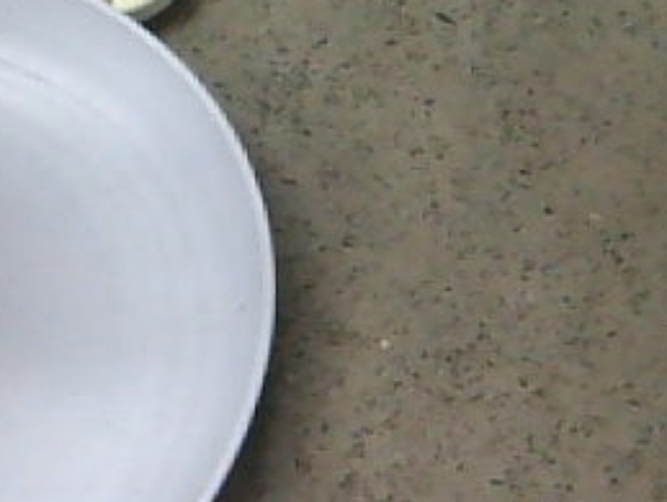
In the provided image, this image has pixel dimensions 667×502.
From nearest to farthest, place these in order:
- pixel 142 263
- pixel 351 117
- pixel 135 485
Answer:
pixel 135 485
pixel 142 263
pixel 351 117

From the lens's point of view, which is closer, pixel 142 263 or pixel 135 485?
pixel 135 485

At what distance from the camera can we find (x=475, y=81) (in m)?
0.364

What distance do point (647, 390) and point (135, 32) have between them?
0.155m

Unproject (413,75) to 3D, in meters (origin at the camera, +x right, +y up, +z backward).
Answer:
(0.023, 0.049, -0.364)

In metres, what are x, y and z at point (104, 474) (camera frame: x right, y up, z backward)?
(-0.051, -0.050, -0.280)

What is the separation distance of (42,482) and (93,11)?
0.404 feet

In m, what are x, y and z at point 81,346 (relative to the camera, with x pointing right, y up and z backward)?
(-0.060, -0.023, -0.301)

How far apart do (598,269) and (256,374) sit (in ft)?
0.348

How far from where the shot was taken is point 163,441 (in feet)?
0.921

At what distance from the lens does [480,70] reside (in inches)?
14.42

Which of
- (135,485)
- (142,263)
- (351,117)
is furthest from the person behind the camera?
(351,117)

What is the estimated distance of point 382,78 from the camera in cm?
36.3

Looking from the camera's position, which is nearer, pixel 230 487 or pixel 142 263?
pixel 230 487

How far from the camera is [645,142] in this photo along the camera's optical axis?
353 mm

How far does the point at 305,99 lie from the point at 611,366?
0.114 metres

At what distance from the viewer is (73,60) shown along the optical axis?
0.333 meters

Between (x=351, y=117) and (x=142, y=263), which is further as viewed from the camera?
(x=351, y=117)

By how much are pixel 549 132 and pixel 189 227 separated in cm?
10.9

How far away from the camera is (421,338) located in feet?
1.027

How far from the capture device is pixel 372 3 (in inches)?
14.96

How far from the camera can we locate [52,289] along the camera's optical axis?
12.27 inches

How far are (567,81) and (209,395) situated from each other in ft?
0.496
